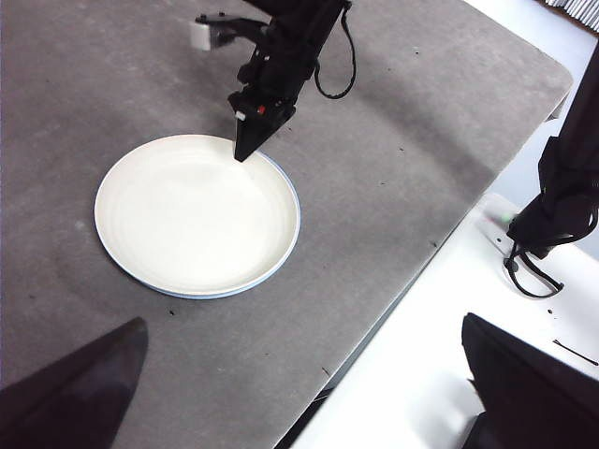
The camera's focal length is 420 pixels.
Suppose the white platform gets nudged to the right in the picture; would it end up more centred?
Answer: No.
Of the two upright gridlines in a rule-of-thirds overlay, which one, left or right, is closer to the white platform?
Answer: Right.
